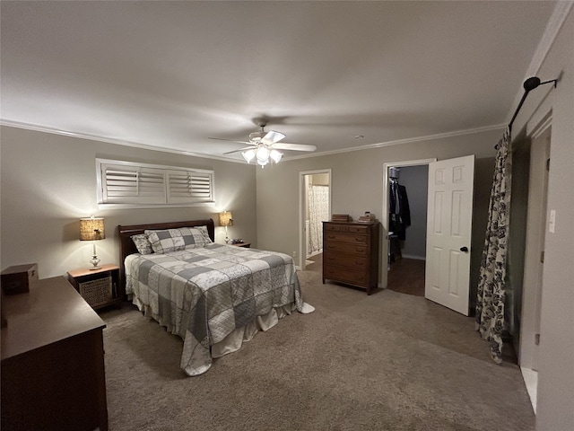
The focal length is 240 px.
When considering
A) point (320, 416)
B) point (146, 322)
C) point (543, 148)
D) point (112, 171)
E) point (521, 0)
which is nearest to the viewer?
point (521, 0)

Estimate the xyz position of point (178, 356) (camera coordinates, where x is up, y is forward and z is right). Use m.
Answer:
(-1.34, 2.26, -1.03)

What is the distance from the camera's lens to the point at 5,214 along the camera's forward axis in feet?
9.10

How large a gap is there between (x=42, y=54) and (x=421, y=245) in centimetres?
672

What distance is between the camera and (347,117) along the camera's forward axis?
2697mm

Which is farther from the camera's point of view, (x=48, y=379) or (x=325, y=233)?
(x=325, y=233)

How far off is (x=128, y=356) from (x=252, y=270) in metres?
1.39

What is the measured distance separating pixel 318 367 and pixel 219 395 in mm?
842

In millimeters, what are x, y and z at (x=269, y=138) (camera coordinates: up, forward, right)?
(834, 2592, -190)

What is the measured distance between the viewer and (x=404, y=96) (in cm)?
220

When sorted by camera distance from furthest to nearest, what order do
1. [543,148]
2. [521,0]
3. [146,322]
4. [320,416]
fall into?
1. [146,322]
2. [543,148]
3. [320,416]
4. [521,0]

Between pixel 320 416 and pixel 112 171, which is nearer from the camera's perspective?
pixel 320 416

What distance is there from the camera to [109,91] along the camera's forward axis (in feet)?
6.79

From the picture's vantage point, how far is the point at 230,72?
1774mm

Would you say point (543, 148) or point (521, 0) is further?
point (543, 148)

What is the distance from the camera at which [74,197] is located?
3.23m

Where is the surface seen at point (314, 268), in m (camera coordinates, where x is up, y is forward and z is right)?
(-1.17, 5.25, 0.60)

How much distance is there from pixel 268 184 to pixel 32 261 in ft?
13.0

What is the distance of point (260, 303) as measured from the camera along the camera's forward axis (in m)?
2.70

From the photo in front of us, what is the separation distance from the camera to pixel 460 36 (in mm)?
1402

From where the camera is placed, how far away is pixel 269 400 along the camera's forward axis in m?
1.74

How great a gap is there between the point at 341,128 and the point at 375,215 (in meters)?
1.68

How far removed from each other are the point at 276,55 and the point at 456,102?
1890 mm
